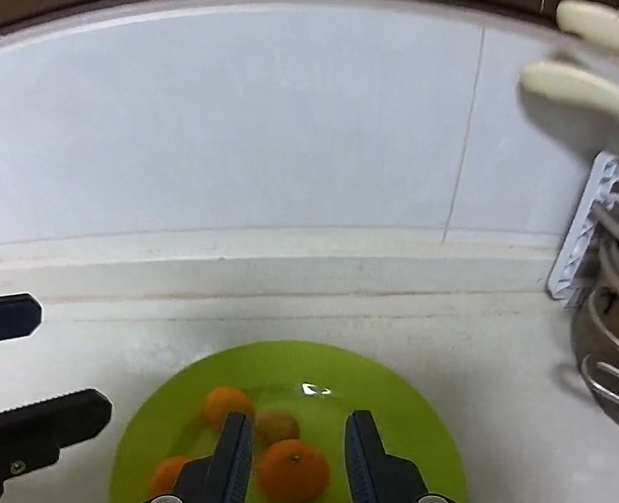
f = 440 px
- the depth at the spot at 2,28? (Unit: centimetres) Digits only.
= 29.3
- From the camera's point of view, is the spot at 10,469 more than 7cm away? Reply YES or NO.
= YES
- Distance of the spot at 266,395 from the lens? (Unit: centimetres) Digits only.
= 29.7
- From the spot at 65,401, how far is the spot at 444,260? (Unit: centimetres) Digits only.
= 34.1
